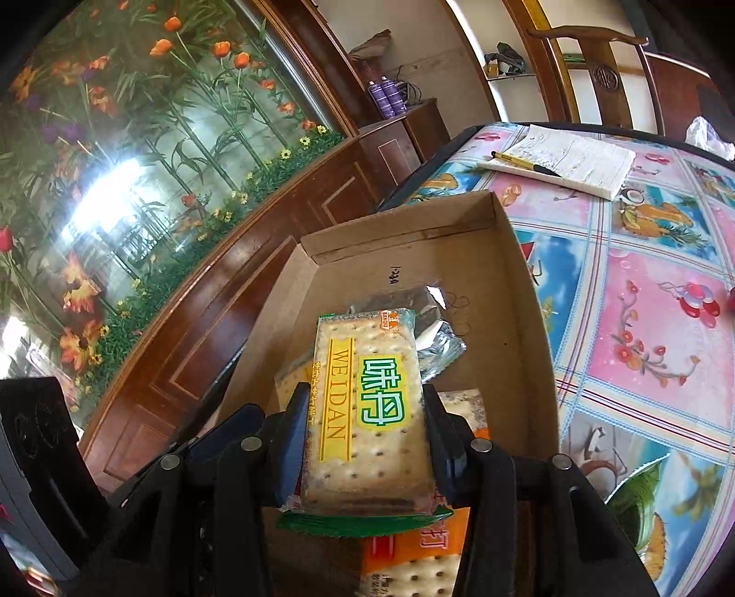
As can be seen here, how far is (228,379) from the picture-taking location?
270 mm

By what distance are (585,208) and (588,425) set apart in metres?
0.21

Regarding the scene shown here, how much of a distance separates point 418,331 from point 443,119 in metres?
1.66

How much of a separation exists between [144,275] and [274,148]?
694 millimetres

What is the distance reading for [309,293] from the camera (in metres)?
0.29

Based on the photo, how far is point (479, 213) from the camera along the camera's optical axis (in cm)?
21.6

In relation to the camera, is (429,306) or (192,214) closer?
(429,306)

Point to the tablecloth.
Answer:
(643, 321)

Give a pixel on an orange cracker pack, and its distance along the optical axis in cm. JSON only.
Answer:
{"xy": [413, 551], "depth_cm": 7.6}

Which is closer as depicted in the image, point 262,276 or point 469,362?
point 469,362

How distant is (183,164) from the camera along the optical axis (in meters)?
0.72

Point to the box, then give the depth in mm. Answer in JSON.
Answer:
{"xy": [519, 285], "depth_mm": 156}

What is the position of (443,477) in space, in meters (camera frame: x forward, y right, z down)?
(0.072, 0.024, 0.048)

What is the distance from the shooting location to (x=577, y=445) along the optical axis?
102 millimetres

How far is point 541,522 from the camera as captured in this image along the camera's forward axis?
0.161 feet

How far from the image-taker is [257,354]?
0.22 m

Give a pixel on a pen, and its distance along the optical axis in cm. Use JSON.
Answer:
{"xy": [524, 163], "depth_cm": 27.1}

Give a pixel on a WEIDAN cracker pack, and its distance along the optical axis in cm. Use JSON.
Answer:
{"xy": [367, 394], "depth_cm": 10.8}

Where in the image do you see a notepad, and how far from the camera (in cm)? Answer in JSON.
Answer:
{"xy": [573, 160], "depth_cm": 24.2}

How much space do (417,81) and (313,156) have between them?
844 millimetres

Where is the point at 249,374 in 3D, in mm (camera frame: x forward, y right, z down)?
(212, -91, 46)

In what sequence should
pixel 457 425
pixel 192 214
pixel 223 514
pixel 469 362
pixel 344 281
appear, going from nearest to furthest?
pixel 223 514
pixel 457 425
pixel 469 362
pixel 344 281
pixel 192 214

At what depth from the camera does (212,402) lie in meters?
0.26
